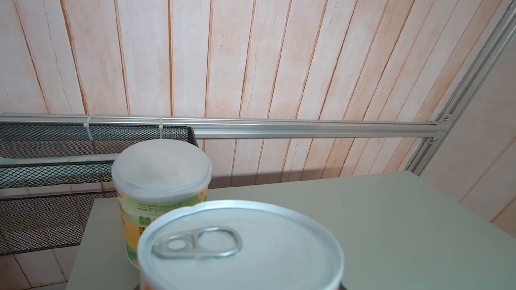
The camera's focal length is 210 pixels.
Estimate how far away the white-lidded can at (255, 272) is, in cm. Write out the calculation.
Physical size ~ 6.6 cm
Endpoints: (141, 273), (342, 272)
Apparent size = sqrt((342 - 141)**2 + (273 - 272)**2) = 201 px
Depth = focal length * physical size / apparent size = 210 * 6.6 / 201 = 6.9 cm
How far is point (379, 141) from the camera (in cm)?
62.6
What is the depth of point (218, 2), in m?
0.344
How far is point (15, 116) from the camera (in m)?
0.314
